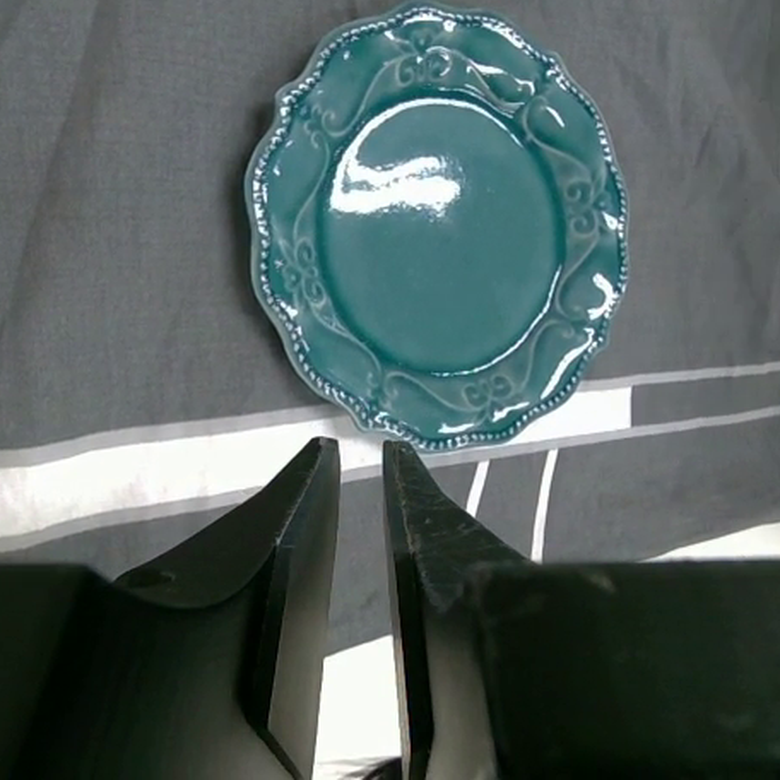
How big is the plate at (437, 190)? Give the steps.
True span ≈ 20.5 cm
Edge pixels: (422, 1), (454, 447)
Span in pixels = √((454 − 422)² + (447 − 1)²) = 447 px
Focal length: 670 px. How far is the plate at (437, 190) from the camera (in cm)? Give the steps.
Depth = focal length × true span ÷ span in pixels = 670 × 20.5 ÷ 447 = 30.7 cm
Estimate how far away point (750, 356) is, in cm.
43.5
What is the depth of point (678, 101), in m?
0.385
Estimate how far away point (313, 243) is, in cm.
29.4
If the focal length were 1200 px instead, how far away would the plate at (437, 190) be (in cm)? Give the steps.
Depth = focal length × true span ÷ span in pixels = 1200 × 20.5 ÷ 447 = 55.0 cm
